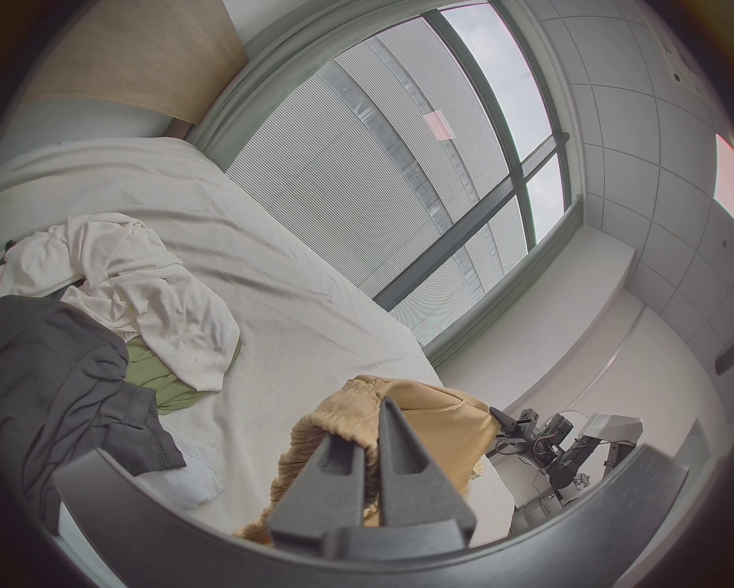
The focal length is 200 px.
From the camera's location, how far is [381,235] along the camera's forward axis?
1.301 meters

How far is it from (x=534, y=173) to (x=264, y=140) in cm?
202.4

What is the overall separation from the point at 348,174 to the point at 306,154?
257 mm

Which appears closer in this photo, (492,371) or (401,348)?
(401,348)

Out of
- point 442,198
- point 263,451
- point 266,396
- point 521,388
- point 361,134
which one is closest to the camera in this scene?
point 263,451

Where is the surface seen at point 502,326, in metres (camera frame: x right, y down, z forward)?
(1.421, 0.329, 1.825)

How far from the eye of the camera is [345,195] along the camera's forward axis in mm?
1080

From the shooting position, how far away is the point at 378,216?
1216 millimetres

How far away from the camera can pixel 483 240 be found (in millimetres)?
1498

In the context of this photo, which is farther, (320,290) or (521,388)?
(521,388)

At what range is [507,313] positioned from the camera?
185.1 cm

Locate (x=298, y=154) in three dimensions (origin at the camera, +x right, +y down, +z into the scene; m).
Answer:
(-0.359, -0.733, 0.878)

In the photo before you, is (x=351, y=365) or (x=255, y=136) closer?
(x=351, y=365)

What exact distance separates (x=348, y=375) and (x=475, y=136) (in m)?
1.671

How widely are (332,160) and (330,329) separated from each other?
919 millimetres

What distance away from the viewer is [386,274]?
4.904 ft

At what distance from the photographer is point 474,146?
1112mm

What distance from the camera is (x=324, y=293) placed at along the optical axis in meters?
0.733

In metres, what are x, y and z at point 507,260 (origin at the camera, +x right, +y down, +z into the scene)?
(1.408, -0.345, 1.725)

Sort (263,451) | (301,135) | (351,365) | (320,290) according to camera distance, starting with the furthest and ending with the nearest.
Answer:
1. (301,135)
2. (320,290)
3. (351,365)
4. (263,451)

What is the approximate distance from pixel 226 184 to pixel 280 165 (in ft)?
1.123

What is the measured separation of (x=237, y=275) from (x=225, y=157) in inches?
30.32

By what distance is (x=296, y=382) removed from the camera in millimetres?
328
